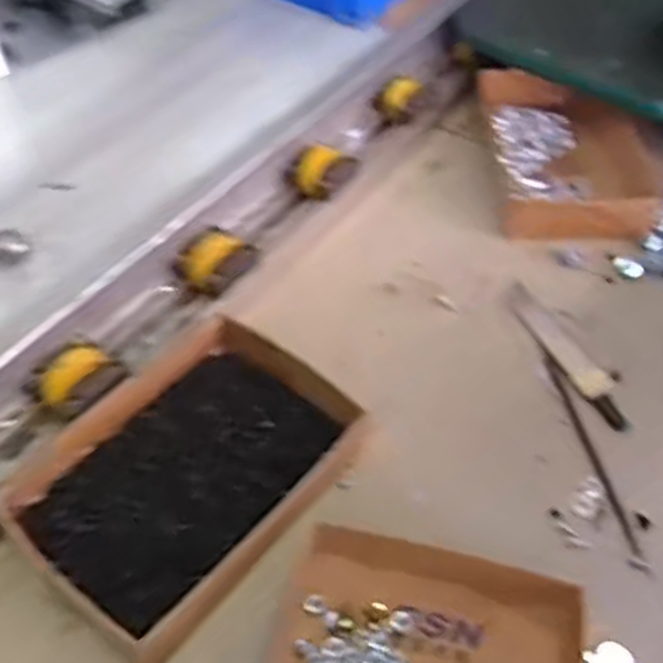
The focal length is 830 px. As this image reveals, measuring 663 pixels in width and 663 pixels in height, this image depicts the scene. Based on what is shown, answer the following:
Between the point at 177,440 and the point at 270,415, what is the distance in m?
0.067

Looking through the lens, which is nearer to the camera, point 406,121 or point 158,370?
point 158,370

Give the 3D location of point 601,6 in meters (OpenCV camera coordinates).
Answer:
(0.351, -0.422, 1.034)

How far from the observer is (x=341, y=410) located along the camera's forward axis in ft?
2.000

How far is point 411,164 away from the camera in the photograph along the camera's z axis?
31.91 inches

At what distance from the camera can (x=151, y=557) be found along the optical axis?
1.805 feet

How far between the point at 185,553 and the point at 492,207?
0.437m

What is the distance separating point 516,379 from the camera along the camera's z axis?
0.668 meters

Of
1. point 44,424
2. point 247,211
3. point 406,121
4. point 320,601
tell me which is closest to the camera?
point 320,601

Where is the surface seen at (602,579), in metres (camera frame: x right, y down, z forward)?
(0.180, 0.163, 0.568)

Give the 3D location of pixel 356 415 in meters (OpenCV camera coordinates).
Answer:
(0.018, 0.060, 0.607)

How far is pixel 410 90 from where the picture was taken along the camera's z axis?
2.689ft

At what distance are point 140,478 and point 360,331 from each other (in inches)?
8.38

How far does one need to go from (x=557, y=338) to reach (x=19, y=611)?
444mm

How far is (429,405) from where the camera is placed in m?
0.644

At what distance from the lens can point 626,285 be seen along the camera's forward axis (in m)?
0.742

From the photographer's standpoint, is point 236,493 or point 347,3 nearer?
point 236,493

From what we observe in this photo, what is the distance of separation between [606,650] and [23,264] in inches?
18.74

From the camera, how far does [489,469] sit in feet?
2.022

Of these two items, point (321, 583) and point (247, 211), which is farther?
point (247, 211)

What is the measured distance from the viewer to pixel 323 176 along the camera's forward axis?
74.3 centimetres

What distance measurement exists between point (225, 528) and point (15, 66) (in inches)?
21.04

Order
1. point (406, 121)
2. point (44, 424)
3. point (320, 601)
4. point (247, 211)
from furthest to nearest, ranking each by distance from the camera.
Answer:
1. point (406, 121)
2. point (247, 211)
3. point (44, 424)
4. point (320, 601)
